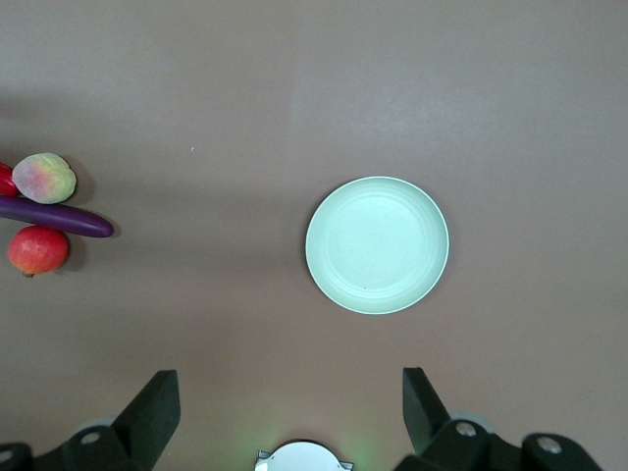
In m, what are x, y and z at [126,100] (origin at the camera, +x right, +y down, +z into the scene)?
(-0.299, -0.214, 0.592)

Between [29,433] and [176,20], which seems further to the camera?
[29,433]

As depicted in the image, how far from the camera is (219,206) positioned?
624 mm

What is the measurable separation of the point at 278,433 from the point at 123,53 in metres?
0.705

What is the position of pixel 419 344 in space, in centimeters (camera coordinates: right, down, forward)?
(18.0, 18.9, 66.3)

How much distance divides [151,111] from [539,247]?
25.97 inches

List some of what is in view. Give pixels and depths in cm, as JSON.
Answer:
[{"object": "green plate", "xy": [377, 245], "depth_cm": 62.0}]

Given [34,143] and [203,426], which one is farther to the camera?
[203,426]

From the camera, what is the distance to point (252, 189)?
615 mm

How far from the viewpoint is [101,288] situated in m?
0.665

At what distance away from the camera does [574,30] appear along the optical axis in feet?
1.785

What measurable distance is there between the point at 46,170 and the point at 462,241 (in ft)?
2.151

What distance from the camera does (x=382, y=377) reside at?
2.232ft

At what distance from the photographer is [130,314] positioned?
67.4 cm

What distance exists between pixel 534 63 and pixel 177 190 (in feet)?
1.912

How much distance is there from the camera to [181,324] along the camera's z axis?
67.4 centimetres

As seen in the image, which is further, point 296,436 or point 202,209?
point 296,436

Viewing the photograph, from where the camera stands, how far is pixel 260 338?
0.673 m
